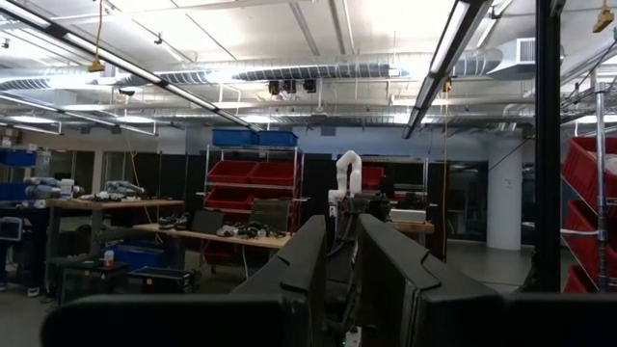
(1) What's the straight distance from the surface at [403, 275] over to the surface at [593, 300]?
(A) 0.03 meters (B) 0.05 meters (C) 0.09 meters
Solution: (A)
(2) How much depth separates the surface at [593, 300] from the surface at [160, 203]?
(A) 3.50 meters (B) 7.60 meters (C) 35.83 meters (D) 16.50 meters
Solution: (A)
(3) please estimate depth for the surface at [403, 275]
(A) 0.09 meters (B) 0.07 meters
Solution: (B)
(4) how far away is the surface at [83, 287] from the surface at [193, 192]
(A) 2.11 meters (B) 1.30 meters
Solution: (A)
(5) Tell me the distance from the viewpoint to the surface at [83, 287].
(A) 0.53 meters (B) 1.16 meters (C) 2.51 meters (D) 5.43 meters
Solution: (C)
